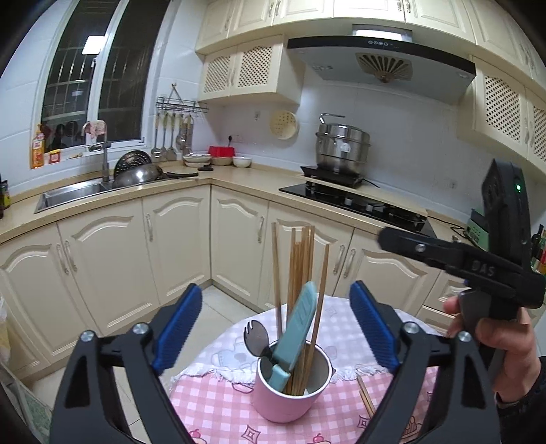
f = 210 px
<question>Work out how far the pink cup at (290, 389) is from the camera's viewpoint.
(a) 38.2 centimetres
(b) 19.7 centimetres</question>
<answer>b</answer>
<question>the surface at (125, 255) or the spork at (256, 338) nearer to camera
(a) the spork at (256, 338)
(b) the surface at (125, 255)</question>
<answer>a</answer>
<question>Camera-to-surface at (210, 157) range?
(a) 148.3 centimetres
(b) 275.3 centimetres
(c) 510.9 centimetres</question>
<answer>a</answer>
